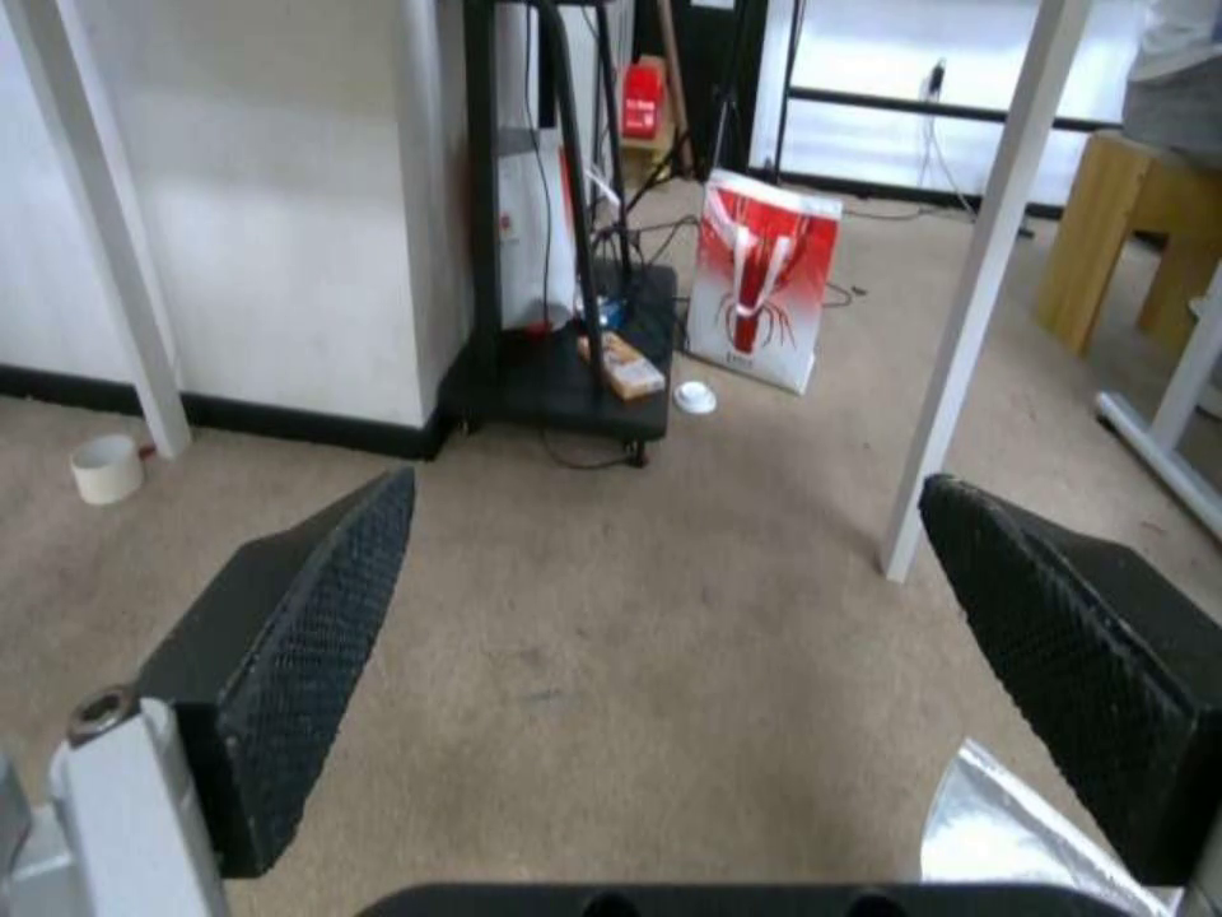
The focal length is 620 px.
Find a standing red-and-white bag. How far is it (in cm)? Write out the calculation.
Position in the image: (764, 280)
Edge pixels: (694, 269), (824, 294)
Size in the image = sqrt((824 - 694)^2 + (294 - 269)^2) = 132 px
Real size ≈ 28.4 cm
Depth = focal length * real size / size in the image = 620 * 28.4 / 132 = 133.4 cm
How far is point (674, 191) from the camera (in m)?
2.53
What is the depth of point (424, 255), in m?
1.01
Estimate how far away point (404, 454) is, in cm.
108.7
